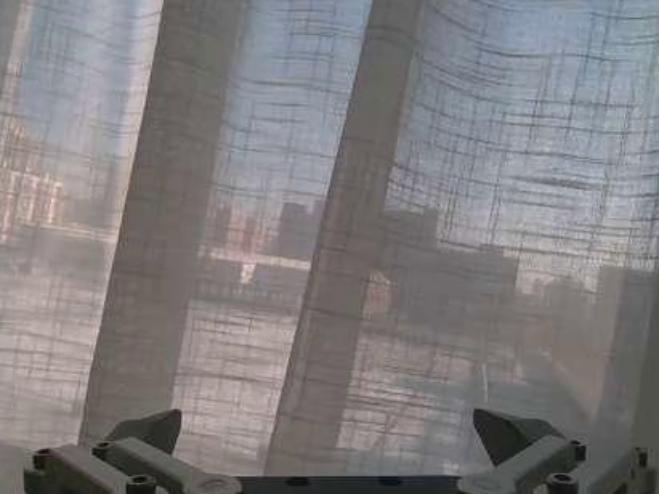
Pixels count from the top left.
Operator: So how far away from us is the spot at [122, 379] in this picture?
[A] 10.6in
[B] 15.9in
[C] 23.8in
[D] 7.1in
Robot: [B] 15.9in
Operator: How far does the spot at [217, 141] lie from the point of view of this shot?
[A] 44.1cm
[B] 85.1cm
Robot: [A] 44.1cm
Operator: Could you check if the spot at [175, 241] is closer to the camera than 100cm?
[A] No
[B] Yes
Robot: [B] Yes
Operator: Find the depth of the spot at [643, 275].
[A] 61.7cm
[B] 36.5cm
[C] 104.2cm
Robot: [B] 36.5cm
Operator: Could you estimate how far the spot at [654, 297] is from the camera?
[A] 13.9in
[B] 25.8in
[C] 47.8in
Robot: [A] 13.9in
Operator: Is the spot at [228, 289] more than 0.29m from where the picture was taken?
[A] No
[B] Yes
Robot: [B] Yes
